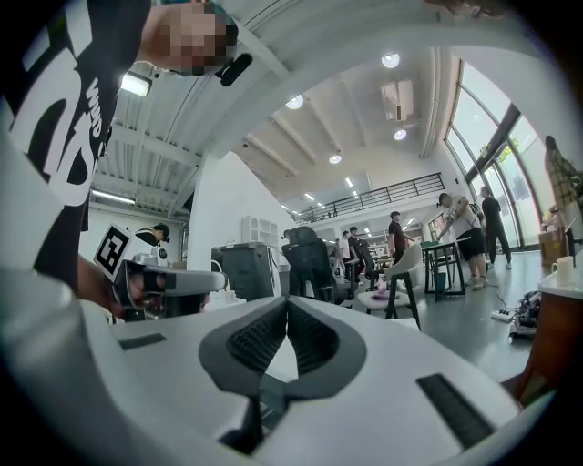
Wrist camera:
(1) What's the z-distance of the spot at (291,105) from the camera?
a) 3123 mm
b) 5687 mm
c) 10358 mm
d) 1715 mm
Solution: a) 3123 mm
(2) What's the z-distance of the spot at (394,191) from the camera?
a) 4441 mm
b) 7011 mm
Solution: a) 4441 mm
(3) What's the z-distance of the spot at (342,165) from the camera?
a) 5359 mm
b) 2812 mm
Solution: a) 5359 mm
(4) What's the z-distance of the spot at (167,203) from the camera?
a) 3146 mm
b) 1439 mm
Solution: a) 3146 mm
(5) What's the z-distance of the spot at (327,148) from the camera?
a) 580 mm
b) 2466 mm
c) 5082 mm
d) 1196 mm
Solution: c) 5082 mm
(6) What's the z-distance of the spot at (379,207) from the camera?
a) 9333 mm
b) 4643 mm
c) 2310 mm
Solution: b) 4643 mm
